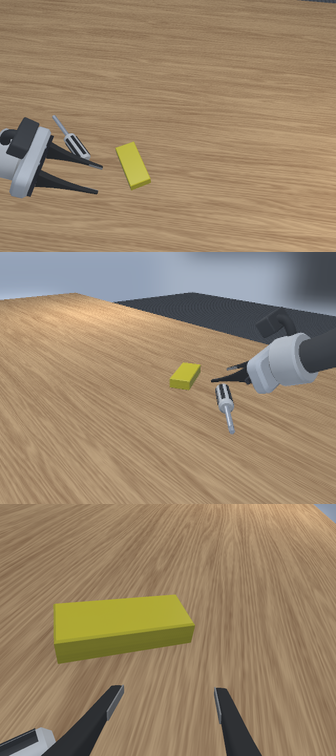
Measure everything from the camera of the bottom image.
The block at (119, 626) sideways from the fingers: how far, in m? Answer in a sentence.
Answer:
Laterally, the block at (119, 626) lies away from the gripper tips by 0.033m left.
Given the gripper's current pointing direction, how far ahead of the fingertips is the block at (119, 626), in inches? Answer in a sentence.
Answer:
The block at (119, 626) lies ahead of the gripper tips, along the gripper axis, by 1.2in.
